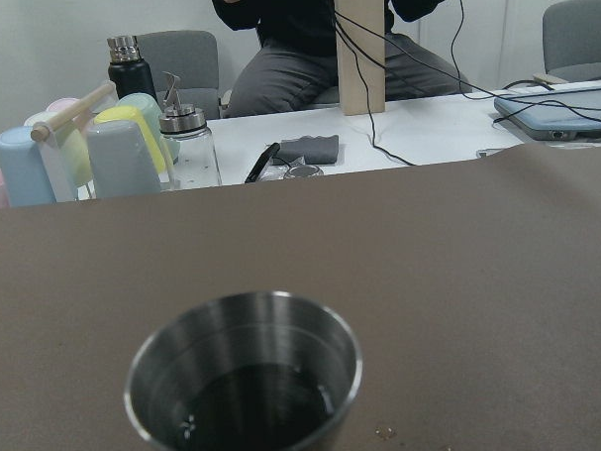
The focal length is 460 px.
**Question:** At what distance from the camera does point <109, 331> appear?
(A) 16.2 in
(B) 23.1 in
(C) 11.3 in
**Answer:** (C) 11.3 in

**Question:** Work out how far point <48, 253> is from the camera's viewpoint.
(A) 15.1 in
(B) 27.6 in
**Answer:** (A) 15.1 in

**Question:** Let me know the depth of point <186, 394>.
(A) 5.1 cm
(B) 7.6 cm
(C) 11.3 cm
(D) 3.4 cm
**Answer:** (C) 11.3 cm

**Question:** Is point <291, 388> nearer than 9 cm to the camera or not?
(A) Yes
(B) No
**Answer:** (B) No

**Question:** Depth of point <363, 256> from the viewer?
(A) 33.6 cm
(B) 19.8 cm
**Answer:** (A) 33.6 cm

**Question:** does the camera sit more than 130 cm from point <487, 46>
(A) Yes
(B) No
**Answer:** (A) Yes

